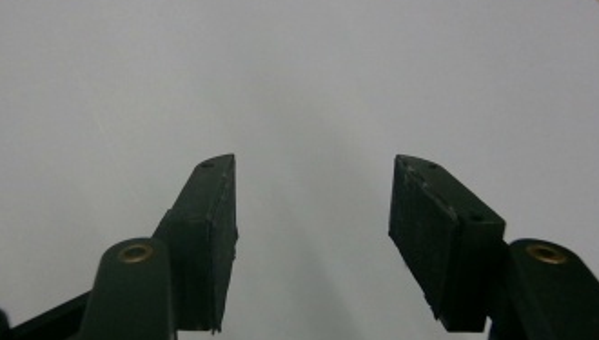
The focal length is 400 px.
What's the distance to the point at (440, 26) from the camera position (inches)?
11.0in.
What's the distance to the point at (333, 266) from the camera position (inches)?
8.1in.
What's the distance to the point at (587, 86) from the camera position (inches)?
11.3in.
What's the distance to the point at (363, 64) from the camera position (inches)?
10.0in.
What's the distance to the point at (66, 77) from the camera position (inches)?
8.3in.
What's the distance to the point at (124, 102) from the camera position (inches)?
8.3in.
